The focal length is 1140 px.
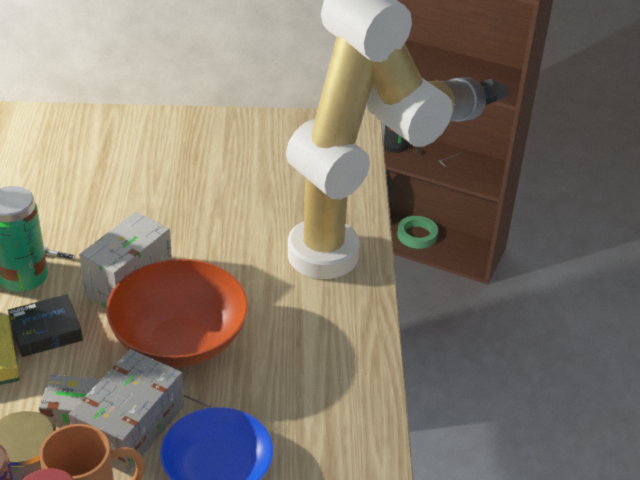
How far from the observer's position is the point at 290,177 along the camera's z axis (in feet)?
5.951

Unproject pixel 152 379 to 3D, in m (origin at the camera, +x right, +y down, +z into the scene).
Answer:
(-0.205, 0.171, 1.395)

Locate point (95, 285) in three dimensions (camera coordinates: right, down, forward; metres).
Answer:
(-0.307, 0.062, 1.559)

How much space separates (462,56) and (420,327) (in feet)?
2.197

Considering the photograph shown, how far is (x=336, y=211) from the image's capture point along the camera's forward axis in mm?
1583

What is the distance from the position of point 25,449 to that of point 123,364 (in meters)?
0.155

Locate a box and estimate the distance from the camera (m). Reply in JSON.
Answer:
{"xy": [45, 325], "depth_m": 1.514}

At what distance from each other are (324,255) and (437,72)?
1171 mm

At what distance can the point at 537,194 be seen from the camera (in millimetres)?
3238

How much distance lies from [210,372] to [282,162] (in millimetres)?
467

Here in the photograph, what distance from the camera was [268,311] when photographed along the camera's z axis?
158.4cm

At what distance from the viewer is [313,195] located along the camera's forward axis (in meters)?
1.568

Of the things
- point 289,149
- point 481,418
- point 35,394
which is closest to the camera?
point 35,394

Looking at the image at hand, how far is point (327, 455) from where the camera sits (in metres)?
1.398

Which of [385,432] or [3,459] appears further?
[385,432]

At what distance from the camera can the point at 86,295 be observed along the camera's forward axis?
62.52 inches

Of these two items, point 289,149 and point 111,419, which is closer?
point 111,419

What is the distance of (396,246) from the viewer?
9.944 ft
